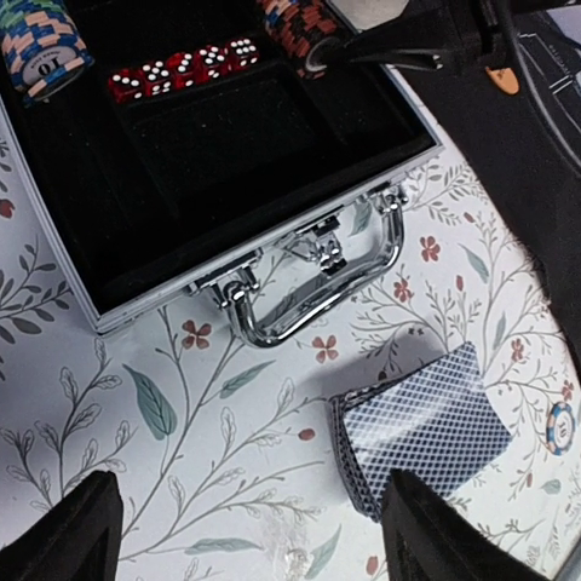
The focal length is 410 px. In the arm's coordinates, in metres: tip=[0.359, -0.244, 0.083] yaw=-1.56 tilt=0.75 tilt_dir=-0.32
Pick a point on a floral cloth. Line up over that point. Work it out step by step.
Floral cloth: pixel (210, 424)
Spot straight below the gripper: (199, 450)
Gap right in the picture ≈ 0.005 m
Gap up in the picture ≈ 0.012 m
Picture right, in the arm's axes = (cos(yaw), sin(yaw)) = (cos(-1.56), sin(-1.56)) = (0.011, -1.000)
Picture up, in the arm's axes = (-sin(yaw), cos(yaw)) = (1.000, 0.011)
Move = gap right × picture right + gap up × picture up = 0.005 × (0.011, -1.000) + 0.012 × (1.000, 0.011) = (0.012, -0.005) m
Goal = tip + move = (0.359, -0.244) + (0.012, -0.005) = (0.371, -0.249) m
Distance to move = √(0.012² + (-0.005)²) = 0.013 m
Lined up before the move (within 0.02 m)? 0.013 < 0.02, so yes
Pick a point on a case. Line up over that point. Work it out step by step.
Case: pixel (161, 194)
Spot straight below the gripper: (199, 450)
Gap right in the picture ≈ -0.022 m
Gap up in the picture ≈ 0.105 m
Picture right, in the arm's axes = (cos(yaw), sin(yaw)) = (cos(-1.56), sin(-1.56)) = (0.011, -1.000)
Picture up, in the arm's axes = (-sin(yaw), cos(yaw)) = (1.000, 0.011)
Move = gap right × picture right + gap up × picture up = -0.022 × (0.011, -1.000) + 0.105 × (1.000, 0.011) = (0.105, 0.023) m
Goal = tip + move = (0.359, -0.244) + (0.105, 0.023) = (0.464, -0.221) m
Distance to move = √(0.105² + 0.023²) = 0.107 m
Lined up before the move (within 0.02 m)? 0.107 ≥ 0.02, so no
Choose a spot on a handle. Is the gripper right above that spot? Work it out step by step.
Handle: pixel (341, 285)
Spot straight below the gripper: (199, 450)
Gap right in the picture ≈ 0.067 m
Gap up in the picture ≈ 0.076 m
Picture right, in the arm's axes = (cos(yaw), sin(yaw)) = (cos(-1.56), sin(-1.56)) = (0.011, -1.000)
Picture up, in the arm's axes = (-sin(yaw), cos(yaw)) = (1.000, 0.011)
Move = gap right × picture right + gap up × picture up = 0.067 × (0.011, -1.000) + 0.076 × (1.000, 0.011) = (0.077, -0.066) m
Goal = tip + move = (0.359, -0.244) + (0.077, -0.066) = (0.436, -0.310) m
Distance to move = √(0.077² + (-0.066)²) = 0.101 m
Lined up (within 0.02 m)? 0.101 ≥ 0.02, so no
